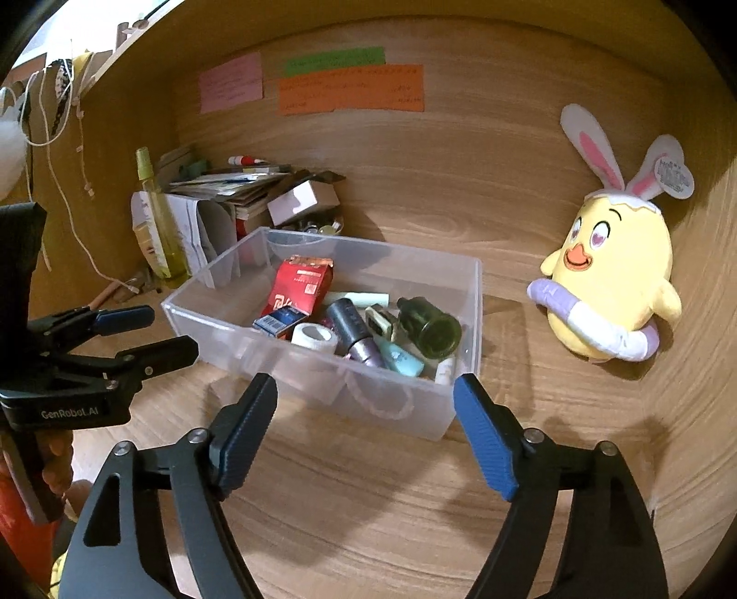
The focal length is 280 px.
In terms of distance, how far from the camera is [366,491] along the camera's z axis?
16.6 cm

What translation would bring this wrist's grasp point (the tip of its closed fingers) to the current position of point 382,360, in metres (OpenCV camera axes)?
(0.014, 0.008, 0.100)

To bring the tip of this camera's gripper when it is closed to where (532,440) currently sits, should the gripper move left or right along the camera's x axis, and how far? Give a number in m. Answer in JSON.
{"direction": "right", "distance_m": 0.050}

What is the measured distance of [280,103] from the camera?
1.077 ft

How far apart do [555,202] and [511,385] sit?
0.771 ft

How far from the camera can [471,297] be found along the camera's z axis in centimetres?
24.3

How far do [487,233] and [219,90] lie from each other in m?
0.491

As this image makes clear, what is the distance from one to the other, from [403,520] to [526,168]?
0.375 m

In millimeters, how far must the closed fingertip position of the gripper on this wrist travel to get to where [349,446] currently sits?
96

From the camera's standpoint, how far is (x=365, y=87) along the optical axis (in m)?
0.284

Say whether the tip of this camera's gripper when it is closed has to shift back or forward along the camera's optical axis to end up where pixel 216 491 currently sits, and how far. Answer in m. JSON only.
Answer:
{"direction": "back", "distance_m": 0.074}

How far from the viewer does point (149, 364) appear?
0.387 ft

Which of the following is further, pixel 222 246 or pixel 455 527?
pixel 222 246

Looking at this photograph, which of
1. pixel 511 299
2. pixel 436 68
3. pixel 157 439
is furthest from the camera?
pixel 511 299

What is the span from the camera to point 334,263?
0.318 meters

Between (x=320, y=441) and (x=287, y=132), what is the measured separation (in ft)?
1.318

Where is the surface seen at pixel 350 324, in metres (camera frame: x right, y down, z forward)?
(-0.011, 0.015, 0.240)

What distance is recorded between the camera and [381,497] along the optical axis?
0.534 ft

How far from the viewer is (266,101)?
1.090 feet

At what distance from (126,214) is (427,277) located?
1.688 ft

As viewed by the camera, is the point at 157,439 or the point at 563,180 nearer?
the point at 157,439

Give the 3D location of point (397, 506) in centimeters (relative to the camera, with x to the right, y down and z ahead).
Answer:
(2.3, 13.5, 15.7)

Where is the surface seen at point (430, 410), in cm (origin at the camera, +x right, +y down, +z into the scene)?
(4.2, 6.4, 16.5)

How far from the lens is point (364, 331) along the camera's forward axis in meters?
0.238

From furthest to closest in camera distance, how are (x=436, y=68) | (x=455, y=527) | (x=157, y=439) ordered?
(x=436, y=68)
(x=157, y=439)
(x=455, y=527)

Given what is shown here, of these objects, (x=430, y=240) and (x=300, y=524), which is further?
(x=430, y=240)

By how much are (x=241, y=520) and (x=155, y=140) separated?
598mm
